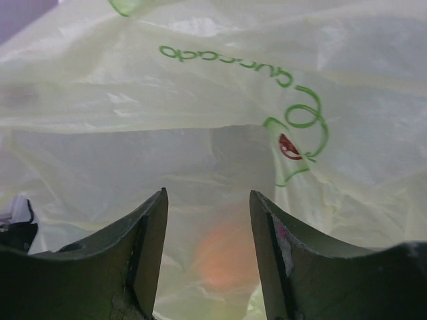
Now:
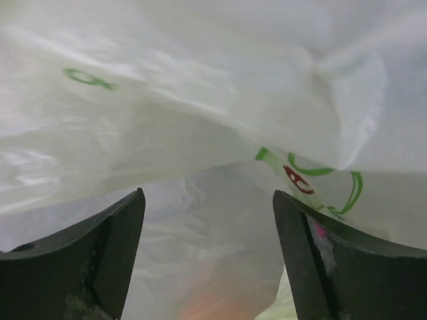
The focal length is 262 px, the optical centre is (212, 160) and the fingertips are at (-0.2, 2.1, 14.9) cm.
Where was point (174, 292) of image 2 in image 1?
[202, 224]
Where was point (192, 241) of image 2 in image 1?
[215, 188]
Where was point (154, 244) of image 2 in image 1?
[185, 189]
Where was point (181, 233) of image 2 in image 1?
[207, 182]
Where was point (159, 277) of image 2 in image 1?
[189, 213]
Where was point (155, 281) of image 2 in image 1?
[185, 216]
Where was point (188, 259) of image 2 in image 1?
[212, 201]
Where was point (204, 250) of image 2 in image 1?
[225, 193]
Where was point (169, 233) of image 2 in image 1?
[198, 182]
